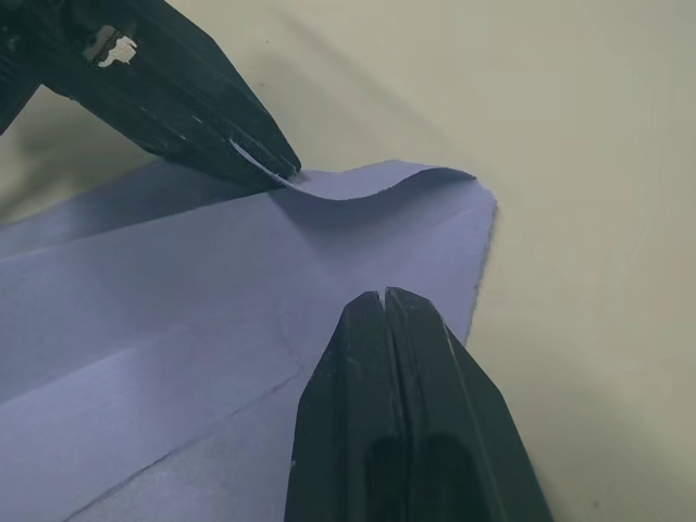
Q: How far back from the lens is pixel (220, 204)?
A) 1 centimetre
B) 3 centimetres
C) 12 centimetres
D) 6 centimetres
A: C
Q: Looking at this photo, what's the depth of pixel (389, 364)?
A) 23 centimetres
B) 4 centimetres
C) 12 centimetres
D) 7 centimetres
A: D
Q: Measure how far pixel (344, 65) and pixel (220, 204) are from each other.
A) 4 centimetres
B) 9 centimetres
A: B
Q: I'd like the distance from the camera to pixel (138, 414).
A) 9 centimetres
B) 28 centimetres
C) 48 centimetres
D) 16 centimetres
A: A
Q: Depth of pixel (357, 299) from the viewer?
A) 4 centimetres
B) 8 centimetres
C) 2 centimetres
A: B
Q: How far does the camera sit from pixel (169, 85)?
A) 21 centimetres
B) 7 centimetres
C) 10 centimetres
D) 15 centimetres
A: C
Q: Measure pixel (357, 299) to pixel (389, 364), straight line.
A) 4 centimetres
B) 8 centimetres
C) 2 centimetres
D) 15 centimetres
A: C
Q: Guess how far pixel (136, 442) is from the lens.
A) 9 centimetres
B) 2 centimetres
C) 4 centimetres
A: A
